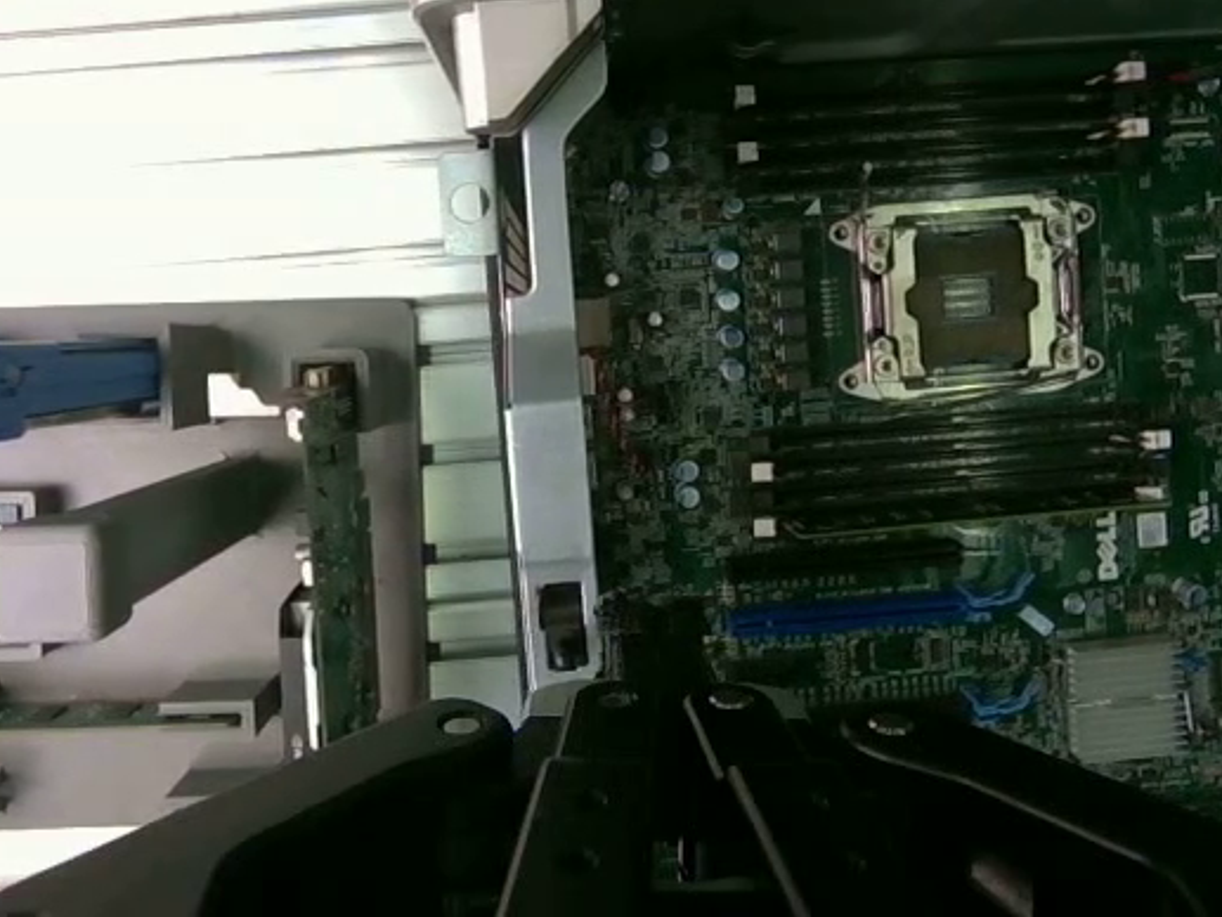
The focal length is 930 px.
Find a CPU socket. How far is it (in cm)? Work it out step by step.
Location: (967, 303)
Edge pixels: (858, 304), (1078, 290)
Size in the image = √((1078 - 858)² + (304 - 290)²) = 220 px
Real size ≈ 8.4 cm
Depth = focal length · real size / size in the image = 930 · 8.4 / 220 = 35.5 cm
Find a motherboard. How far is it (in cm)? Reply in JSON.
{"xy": [958, 350], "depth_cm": 34.9}
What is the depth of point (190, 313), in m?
0.364
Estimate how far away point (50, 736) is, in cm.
36.5
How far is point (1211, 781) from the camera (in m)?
0.360
